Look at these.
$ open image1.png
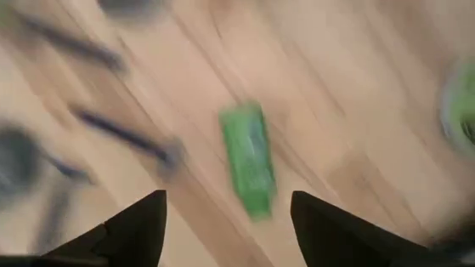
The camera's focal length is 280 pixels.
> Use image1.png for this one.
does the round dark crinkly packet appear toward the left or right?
Left.
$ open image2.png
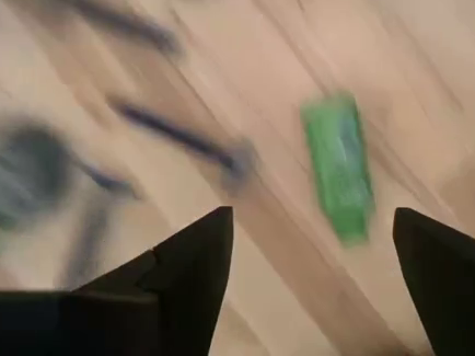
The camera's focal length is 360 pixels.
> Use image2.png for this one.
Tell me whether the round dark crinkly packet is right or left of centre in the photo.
Left.
